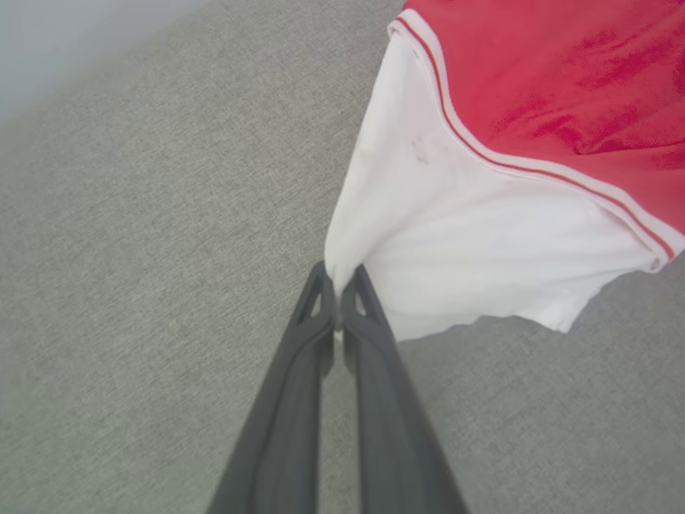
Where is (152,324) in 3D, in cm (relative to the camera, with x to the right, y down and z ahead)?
(-10.1, 3.6, 18.7)

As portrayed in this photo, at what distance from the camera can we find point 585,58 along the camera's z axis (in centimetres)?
19.3

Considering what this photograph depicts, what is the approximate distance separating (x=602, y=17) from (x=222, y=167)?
9.82 inches

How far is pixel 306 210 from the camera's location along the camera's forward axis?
0.643ft

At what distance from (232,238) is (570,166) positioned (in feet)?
0.592

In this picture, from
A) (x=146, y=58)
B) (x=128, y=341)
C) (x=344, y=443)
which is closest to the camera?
(x=344, y=443)

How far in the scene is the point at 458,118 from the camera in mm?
172

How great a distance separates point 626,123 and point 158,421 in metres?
0.292

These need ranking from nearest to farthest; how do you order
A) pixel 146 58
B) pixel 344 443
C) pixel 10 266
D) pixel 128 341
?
pixel 344 443 → pixel 128 341 → pixel 10 266 → pixel 146 58

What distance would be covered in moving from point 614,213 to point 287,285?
0.163 metres

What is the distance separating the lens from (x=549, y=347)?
0.170 m

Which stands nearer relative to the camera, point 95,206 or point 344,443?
point 344,443

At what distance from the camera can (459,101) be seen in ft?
0.572

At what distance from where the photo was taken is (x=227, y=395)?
6.84 inches

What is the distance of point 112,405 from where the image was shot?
0.582 feet

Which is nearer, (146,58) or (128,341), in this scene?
(128,341)

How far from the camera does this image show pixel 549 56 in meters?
0.188

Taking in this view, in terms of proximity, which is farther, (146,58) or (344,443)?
(146,58)

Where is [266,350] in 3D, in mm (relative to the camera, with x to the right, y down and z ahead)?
(-38, 47, 177)

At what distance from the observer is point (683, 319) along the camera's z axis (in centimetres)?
17.1

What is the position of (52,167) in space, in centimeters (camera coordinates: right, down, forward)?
(-19.4, -6.0, 22.9)

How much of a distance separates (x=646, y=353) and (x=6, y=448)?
33.2 centimetres

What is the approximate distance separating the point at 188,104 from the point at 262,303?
0.148 meters
